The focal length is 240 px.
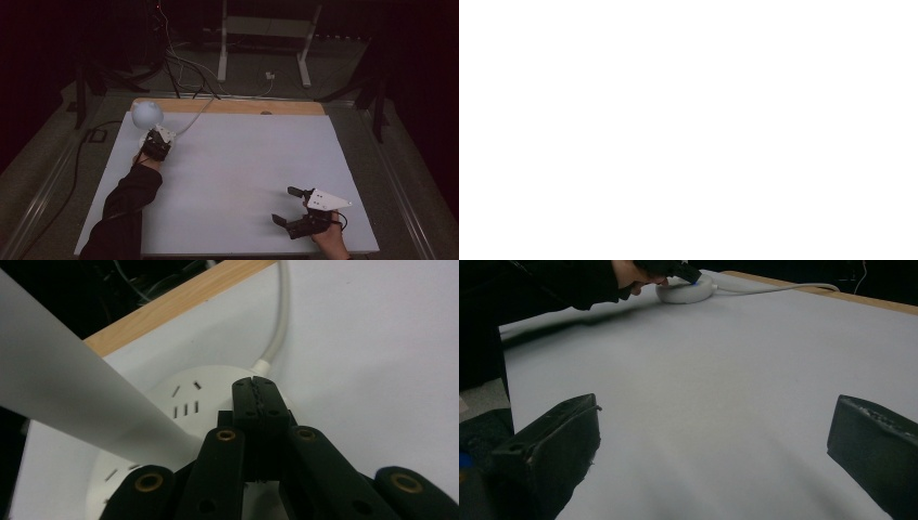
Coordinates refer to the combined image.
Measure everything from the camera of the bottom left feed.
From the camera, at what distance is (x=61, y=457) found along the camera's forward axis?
0.19 m

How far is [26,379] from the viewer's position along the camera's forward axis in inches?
1.97

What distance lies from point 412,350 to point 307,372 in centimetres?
5.9

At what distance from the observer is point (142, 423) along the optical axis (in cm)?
8.0

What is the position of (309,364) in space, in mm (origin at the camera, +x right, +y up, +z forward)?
(52, 17, 155)

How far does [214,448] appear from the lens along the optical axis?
0.221 ft

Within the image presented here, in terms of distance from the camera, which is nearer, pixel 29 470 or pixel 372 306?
pixel 372 306

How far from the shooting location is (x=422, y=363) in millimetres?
129

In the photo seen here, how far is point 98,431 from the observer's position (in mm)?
69

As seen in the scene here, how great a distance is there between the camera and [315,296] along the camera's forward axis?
0.19 m

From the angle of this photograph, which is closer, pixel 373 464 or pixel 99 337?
pixel 373 464

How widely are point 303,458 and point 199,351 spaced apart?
0.15m

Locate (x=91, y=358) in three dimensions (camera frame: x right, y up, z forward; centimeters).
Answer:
(-3.6, 0.8, 6.1)

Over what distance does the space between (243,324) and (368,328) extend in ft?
0.30

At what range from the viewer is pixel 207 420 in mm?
106

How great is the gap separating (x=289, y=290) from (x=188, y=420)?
146 millimetres

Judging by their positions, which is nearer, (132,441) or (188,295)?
(132,441)

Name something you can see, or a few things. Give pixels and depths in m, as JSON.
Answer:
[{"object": "white stem", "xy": [69, 390], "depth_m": 0.057}]
